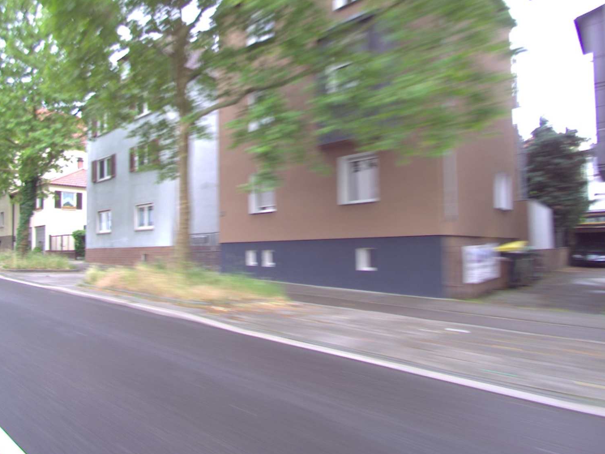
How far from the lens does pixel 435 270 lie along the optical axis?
11.2m

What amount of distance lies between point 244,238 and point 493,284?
28.8 ft

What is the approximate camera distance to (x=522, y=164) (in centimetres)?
1864

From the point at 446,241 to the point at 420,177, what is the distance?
6.06 feet

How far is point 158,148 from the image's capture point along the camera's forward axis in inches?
500

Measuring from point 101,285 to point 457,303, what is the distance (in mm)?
9114

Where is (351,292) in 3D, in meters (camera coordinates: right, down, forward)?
(1.47, 1.92, 12.30)

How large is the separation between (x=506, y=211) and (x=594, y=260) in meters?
11.8

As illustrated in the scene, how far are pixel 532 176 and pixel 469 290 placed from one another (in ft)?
46.4

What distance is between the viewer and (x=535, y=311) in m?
9.34

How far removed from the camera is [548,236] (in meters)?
20.5

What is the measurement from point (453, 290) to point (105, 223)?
67.0ft

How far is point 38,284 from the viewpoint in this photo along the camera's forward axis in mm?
11989

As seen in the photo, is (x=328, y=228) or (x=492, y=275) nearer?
(x=492, y=275)

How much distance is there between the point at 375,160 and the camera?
1224cm

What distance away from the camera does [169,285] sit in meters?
8.41

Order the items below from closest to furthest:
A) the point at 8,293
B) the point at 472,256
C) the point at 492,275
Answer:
1. the point at 8,293
2. the point at 492,275
3. the point at 472,256

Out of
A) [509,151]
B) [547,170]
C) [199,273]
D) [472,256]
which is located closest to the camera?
[199,273]

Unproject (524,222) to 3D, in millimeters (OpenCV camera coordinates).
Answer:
(9584, -185, 17951)

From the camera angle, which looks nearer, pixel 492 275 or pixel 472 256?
pixel 492 275

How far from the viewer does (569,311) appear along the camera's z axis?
9.17 meters

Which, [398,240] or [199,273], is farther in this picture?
[398,240]

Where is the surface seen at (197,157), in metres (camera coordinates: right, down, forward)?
(-5.46, -3.51, 20.79)
